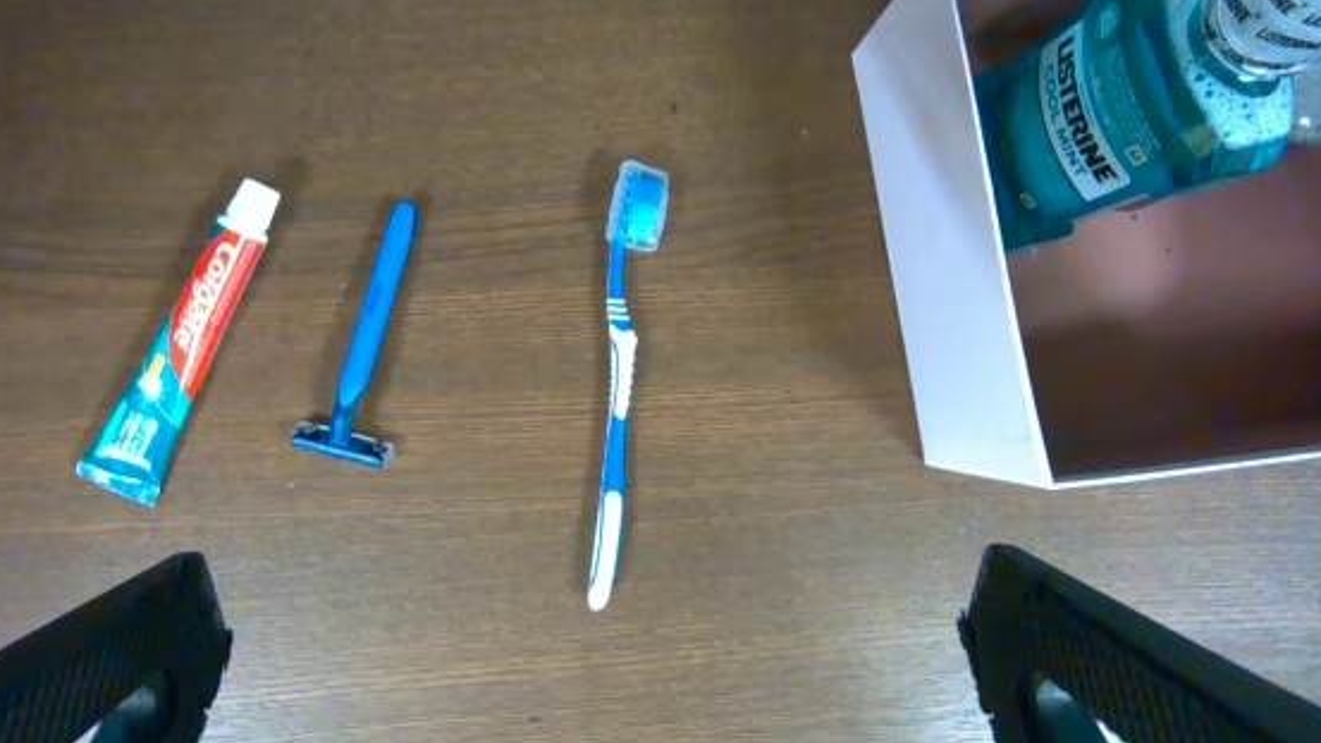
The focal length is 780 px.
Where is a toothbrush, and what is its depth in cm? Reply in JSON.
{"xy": [639, 204], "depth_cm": 33.3}
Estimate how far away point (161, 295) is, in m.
0.341
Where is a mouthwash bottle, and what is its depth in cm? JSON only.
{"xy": [1138, 113], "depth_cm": 22.9}
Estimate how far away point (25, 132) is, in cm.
34.9
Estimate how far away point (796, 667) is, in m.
0.326
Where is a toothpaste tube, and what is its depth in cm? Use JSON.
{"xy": [125, 462], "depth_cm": 32.0}
